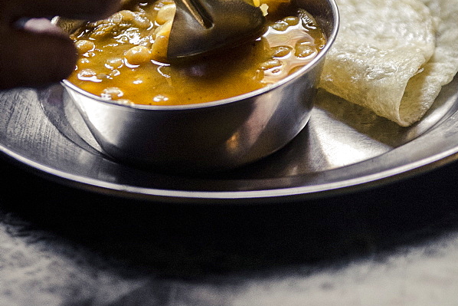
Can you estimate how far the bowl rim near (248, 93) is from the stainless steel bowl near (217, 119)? about 1.4 centimetres
